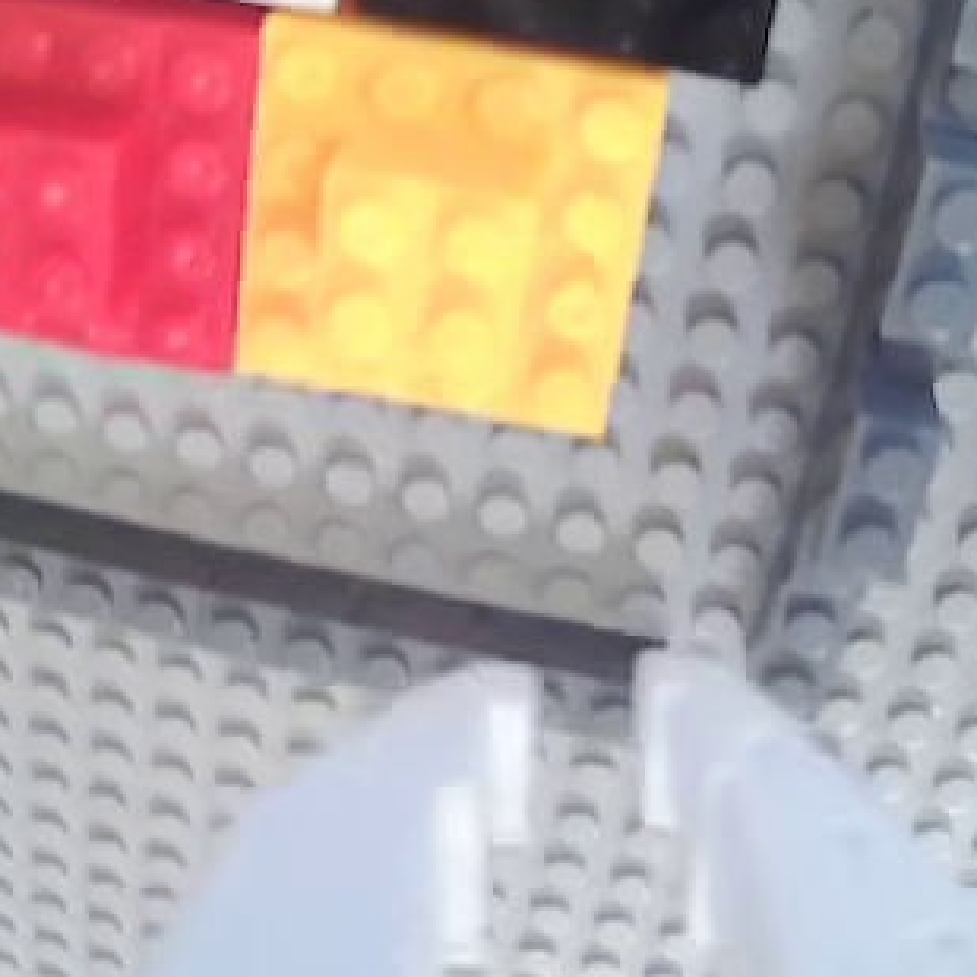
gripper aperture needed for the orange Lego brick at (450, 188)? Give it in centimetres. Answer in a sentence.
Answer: The true width of the orange Lego brick at (450, 188) is 3 centimetres.
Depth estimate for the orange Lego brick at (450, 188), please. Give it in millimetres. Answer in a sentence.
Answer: The orange Lego brick at (450, 188) is at a depth of 127 millimetres.
